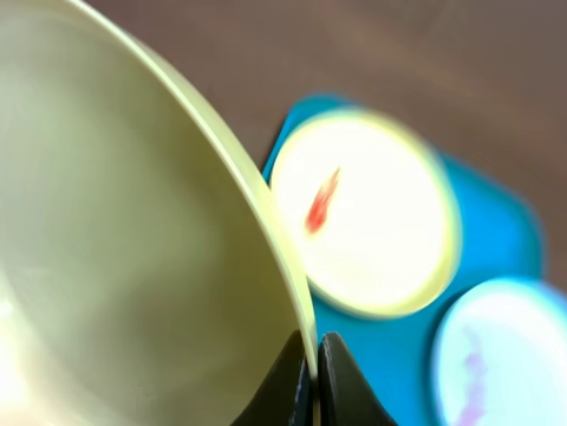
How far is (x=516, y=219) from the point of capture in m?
0.41

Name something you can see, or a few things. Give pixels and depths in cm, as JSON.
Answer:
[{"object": "pale yellow-green plate", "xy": [93, 237], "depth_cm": 11.1}]

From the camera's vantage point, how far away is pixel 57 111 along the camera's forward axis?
0.10m

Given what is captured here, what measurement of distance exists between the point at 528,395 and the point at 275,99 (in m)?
0.36

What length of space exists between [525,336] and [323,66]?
13.33 inches

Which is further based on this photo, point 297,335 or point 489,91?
point 489,91

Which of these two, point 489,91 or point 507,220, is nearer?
point 507,220

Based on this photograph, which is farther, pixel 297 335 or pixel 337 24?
pixel 337 24

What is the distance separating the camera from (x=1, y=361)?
0.13m

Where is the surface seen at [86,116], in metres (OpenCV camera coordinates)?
(-0.048, -0.024, 0.097)

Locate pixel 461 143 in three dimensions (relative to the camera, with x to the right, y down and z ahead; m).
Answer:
(0.209, -0.081, 0.433)

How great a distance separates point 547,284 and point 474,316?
12.9 cm

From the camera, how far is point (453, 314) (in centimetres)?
32.7

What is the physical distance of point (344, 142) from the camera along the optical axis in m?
0.36

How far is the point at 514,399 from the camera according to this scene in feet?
1.07

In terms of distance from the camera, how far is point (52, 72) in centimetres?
9.5

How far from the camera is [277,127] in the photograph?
353 mm

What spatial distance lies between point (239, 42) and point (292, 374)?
36.5 cm
